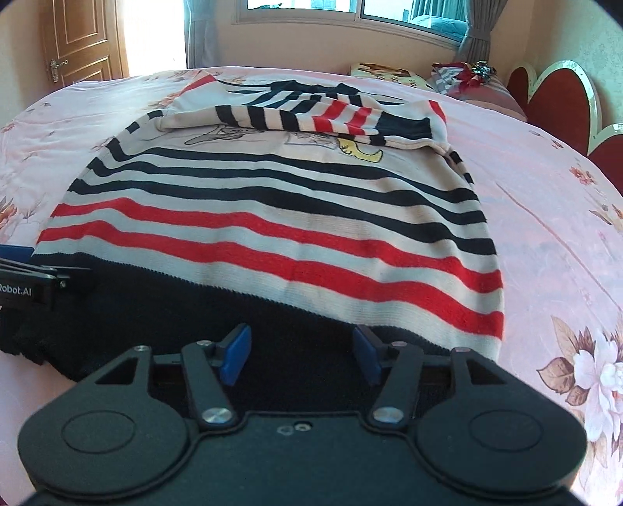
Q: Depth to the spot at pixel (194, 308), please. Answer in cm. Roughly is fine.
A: That's 17 cm.
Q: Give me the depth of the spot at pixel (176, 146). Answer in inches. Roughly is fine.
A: Maybe 12 in.
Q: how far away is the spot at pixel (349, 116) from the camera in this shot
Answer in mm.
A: Maybe 357 mm.
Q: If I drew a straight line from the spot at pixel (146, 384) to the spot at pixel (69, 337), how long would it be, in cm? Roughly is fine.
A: About 14 cm.
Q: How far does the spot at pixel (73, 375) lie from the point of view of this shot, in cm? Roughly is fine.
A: It's 13 cm away.
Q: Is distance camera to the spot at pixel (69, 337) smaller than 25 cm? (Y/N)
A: Y
